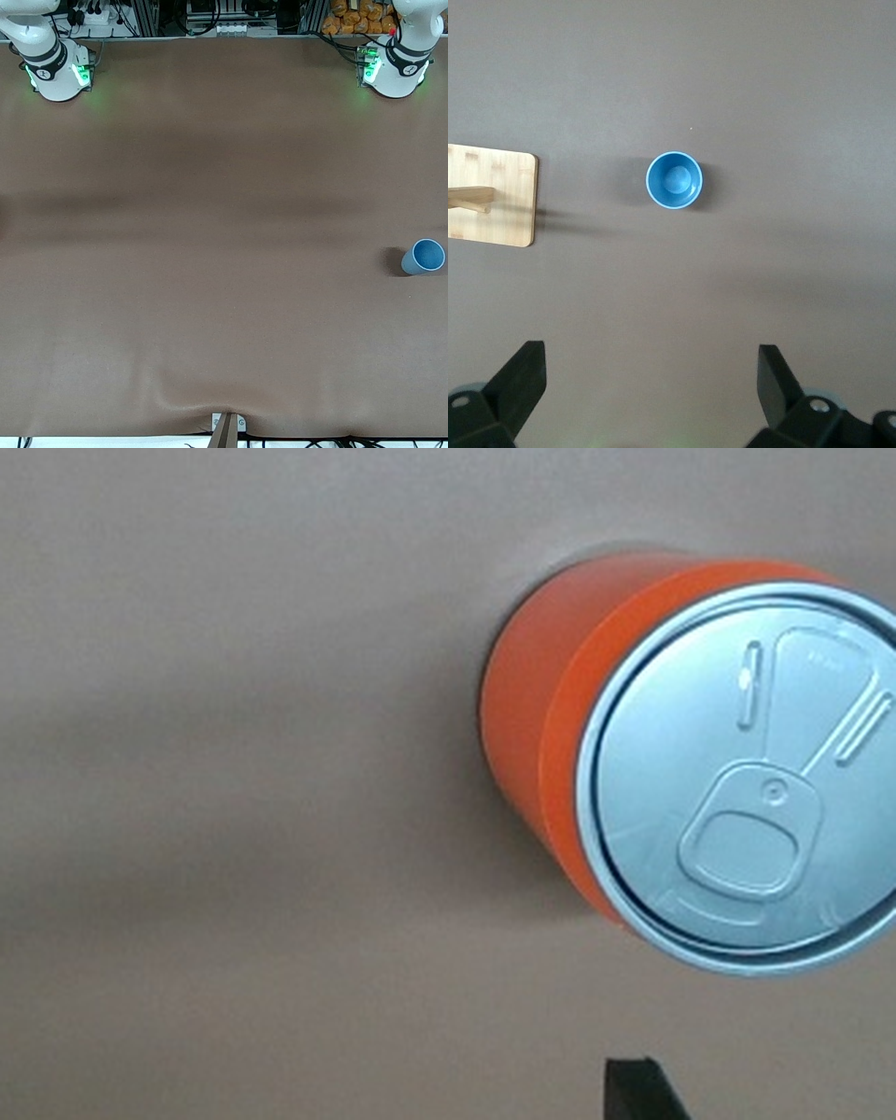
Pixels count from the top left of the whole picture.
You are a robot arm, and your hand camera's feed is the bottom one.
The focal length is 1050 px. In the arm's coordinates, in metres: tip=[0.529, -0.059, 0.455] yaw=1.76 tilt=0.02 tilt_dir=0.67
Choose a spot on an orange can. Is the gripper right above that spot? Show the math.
Orange can: pixel (726, 774)
Where the gripper would land: (332, 690)
Gap right in the image ≈ 0.163 m
Gap up in the image ≈ -0.011 m
Image right, in the arm's axes = (cos(yaw), sin(yaw)) = (cos(1.76), sin(1.76)) = (-0.188, 0.982)
Image up, in the arm's axes = (-sin(yaw), cos(yaw)) = (-0.982, -0.188)
Move = gap right × image right + gap up × image up = 0.163 × (-0.188, 0.982) + (-0.011) × (-0.982, -0.188) = (-0.020, 0.162) m
Target = tip + move = (0.529, -0.059) + (-0.020, 0.162) = (0.509, 0.103) m
Distance to move = √((-0.020)² + 0.162²) = 0.163 m
Lined up (within 0.02 m)? 0.163 ≥ 0.02, so no
